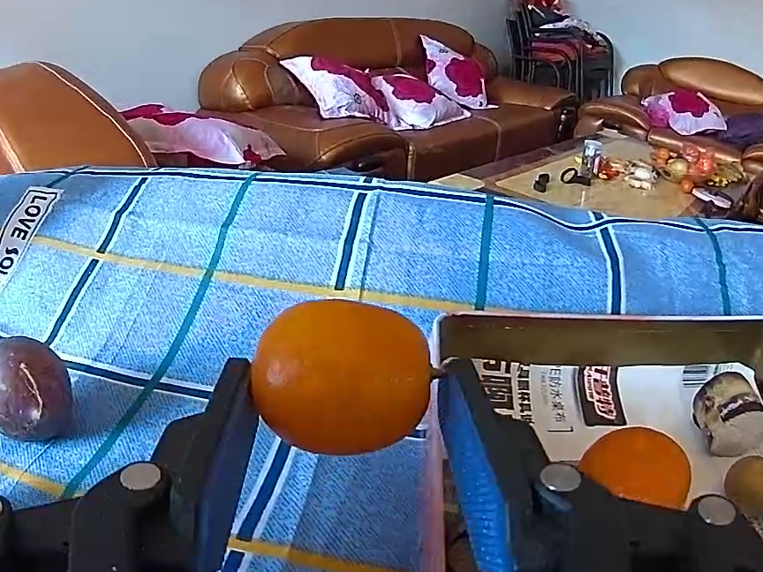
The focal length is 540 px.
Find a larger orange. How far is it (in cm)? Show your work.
Pixel: (339, 377)
Edges: (251, 365), (429, 390)
Span in the image = √((429 − 251)² + (390 − 365)²) = 180 px
Physical span ≈ 3.7 cm
Depth = focal length × physical span / span in the image = 540 × 3.7 / 180 = 11.1 cm
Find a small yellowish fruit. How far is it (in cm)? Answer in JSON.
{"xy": [752, 483], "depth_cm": 15.7}
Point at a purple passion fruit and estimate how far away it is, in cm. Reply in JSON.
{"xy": [21, 388], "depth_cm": 19.1}
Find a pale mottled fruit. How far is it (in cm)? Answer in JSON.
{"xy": [730, 415], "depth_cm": 18.5}
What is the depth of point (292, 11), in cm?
269.0
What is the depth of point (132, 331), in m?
0.284
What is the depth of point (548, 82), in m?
3.531
